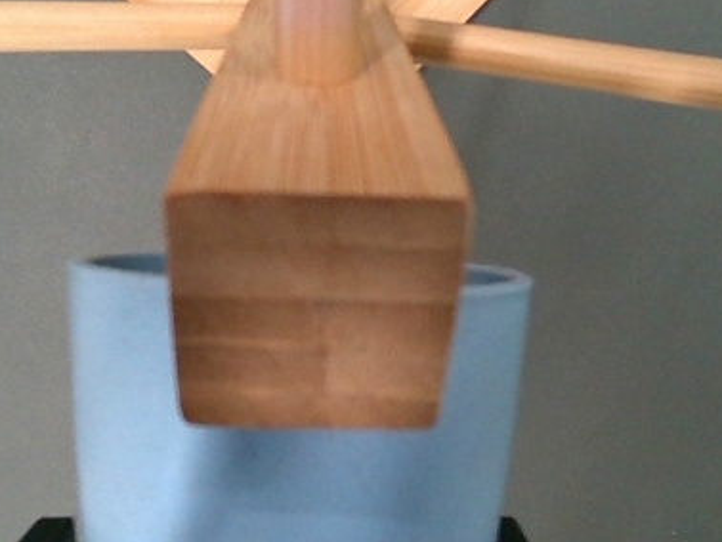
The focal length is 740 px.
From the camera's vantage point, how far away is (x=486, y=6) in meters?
0.387

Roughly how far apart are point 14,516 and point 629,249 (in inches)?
19.06

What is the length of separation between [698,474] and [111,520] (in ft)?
1.763

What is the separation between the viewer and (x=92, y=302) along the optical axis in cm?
9.9

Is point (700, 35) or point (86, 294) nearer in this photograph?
point (86, 294)

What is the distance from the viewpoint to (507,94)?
409 mm

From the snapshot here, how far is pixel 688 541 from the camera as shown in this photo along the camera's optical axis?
58.2cm

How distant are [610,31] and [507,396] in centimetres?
33.1

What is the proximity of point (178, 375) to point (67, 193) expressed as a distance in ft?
1.296

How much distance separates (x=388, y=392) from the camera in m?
0.068

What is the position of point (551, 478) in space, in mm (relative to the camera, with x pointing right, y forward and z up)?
(138, 545, -151)

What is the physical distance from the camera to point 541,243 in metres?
0.453

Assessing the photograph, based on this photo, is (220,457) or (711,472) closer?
(220,457)

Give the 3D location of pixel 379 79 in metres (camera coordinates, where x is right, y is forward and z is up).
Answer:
(0.002, 0.086, 0.022)

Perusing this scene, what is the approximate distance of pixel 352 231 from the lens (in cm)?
6.0

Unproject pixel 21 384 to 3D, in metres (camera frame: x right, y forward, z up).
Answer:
(-0.233, 0.490, -0.078)

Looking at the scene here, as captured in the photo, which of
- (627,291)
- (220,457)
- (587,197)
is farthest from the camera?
(627,291)

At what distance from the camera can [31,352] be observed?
477 millimetres

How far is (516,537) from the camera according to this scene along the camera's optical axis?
0.462 feet

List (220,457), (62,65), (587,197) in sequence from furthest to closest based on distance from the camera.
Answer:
(587,197)
(62,65)
(220,457)

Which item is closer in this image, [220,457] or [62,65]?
[220,457]

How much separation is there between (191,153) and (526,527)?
0.562 meters

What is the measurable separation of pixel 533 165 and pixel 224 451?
0.363 m
